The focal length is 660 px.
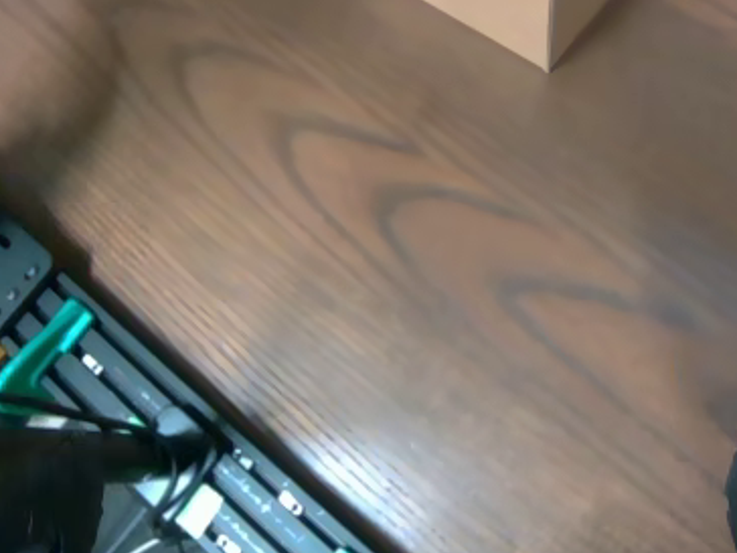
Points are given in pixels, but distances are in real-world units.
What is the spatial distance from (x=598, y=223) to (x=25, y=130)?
0.429 metres

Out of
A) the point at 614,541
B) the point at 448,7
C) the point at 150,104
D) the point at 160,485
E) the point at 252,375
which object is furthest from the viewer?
the point at 150,104

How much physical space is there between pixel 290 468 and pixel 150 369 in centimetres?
10.6

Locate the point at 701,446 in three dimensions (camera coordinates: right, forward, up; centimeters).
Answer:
(18.1, 35.1, -9.2)

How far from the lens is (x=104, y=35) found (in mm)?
522

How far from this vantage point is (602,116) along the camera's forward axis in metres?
0.413

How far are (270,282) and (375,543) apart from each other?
0.171 metres

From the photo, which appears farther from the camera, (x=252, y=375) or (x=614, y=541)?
(x=252, y=375)

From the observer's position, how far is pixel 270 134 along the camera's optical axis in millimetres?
464

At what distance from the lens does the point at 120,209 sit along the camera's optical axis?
0.474 meters

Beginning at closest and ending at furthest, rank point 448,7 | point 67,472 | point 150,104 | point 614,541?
point 67,472
point 614,541
point 448,7
point 150,104

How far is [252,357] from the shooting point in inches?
16.65

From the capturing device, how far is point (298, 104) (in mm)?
465

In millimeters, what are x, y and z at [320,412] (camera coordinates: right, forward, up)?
(-28, 403, -81)

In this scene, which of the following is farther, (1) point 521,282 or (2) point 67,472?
(1) point 521,282

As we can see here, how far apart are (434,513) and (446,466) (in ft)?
0.085

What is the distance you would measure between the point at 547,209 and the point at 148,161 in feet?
0.932

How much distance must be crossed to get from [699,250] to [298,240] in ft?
0.817

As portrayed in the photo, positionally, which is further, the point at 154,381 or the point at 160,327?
the point at 160,327

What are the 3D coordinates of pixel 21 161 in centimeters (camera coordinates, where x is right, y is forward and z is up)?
(-26.2, 50.5, 8.8)

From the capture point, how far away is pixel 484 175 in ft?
1.379

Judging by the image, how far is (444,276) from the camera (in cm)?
40.8

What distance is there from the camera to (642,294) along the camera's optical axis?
378 millimetres
